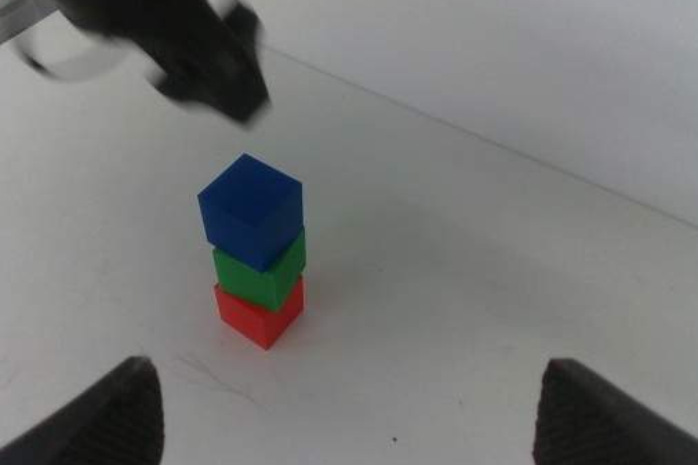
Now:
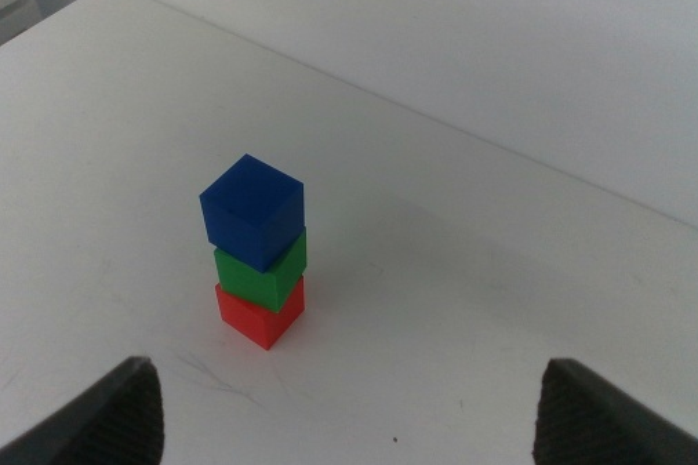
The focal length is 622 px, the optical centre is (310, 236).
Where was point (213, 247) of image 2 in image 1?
[211, 247]
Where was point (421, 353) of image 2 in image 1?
[421, 353]
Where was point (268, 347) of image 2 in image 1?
[267, 346]
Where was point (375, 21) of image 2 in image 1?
[375, 20]
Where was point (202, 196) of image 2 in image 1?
[200, 196]
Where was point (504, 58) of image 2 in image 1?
[503, 57]
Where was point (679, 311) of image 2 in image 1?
[679, 310]
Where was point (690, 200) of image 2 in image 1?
[690, 199]
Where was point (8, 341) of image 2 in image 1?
[7, 341]
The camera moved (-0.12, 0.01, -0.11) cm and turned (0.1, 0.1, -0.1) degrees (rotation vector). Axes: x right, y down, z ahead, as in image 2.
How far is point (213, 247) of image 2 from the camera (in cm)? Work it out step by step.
Match in image 1: (211, 247)
Lens distortion: small
Without the rotation = (211, 247) rotated by (-0.1, -0.1, 0.1) degrees = (210, 248)
Disparity in x = 210 - 213 = -3 px, too small to triangulate
Estimated depth ~ 57.1 cm
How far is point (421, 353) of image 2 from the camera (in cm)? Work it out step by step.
Match in image 1: (421, 353)
Lens distortion: small
Without the rotation = (421, 353) rotated by (-0.1, -0.1, 0.1) degrees = (420, 354)
Disparity in x = 420 - 421 = -1 px, too small to triangulate
Estimated depth ~ 50.7 cm
